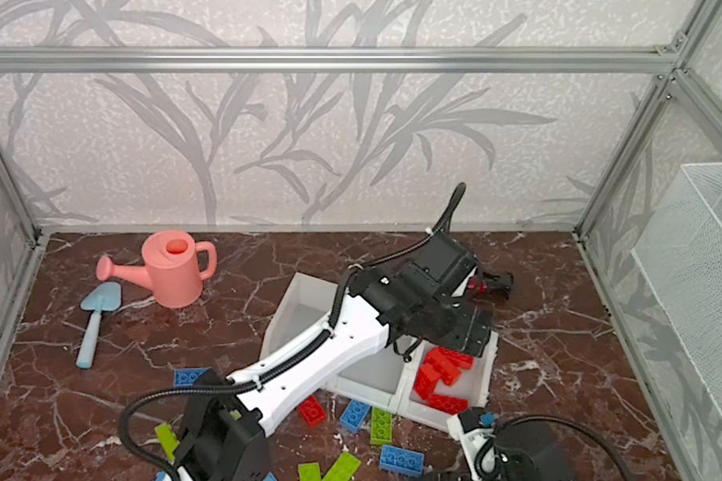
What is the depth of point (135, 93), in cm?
103.0
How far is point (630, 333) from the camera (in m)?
1.123
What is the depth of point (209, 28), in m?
0.942
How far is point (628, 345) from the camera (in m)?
1.104
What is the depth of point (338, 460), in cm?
90.7
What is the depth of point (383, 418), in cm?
93.9
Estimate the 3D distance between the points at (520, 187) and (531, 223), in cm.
10.3
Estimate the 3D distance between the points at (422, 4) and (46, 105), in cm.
66.5
